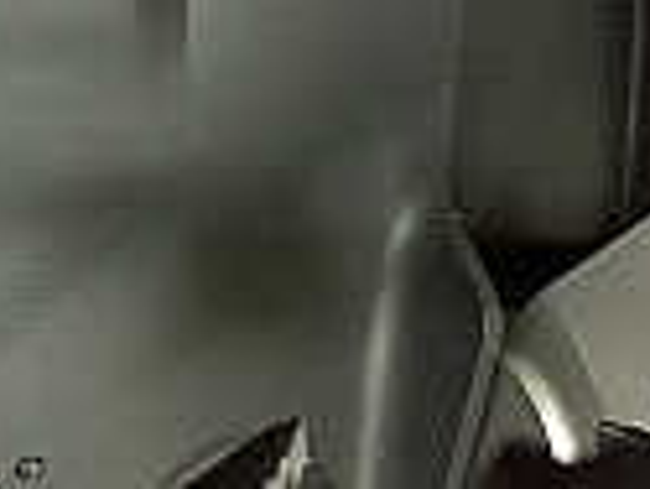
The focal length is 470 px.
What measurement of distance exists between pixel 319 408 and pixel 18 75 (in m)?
0.172

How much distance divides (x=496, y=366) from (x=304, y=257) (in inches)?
4.01

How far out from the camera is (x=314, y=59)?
18.7cm

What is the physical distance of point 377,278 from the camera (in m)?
0.213

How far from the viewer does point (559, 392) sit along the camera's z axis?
0.608 feet

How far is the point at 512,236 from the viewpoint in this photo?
0.973 feet

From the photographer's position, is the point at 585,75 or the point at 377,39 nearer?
the point at 377,39

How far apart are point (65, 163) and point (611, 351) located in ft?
0.686

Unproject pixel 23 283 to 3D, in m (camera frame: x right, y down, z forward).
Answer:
(-0.101, 0.013, 0.162)

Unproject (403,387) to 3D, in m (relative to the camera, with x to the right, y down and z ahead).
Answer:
(0.038, 0.069, 0.219)

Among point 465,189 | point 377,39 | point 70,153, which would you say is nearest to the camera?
point 70,153

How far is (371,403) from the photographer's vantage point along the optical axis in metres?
0.224

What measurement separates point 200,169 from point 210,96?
0.027 m

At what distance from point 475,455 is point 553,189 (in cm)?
17.7

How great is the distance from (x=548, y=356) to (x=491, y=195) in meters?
0.120

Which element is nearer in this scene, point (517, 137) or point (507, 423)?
point (507, 423)

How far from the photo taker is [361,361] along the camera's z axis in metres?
0.218

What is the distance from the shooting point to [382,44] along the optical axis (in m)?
0.198

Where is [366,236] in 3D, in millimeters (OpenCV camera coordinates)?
(19, -3, 208)

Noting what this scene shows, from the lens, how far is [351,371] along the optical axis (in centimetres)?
21.8

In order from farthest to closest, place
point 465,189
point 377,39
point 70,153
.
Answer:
point 465,189 → point 377,39 → point 70,153

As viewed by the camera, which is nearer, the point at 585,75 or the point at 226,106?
the point at 226,106

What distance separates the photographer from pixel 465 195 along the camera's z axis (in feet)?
0.899
